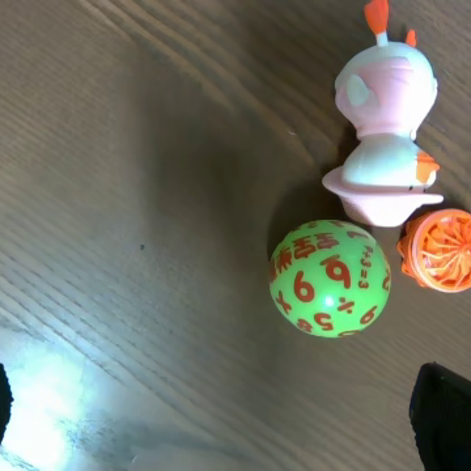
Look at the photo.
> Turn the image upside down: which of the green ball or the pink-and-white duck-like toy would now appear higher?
the green ball
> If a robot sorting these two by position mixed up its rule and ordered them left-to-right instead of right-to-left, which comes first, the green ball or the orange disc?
the green ball
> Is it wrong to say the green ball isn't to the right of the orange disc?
no
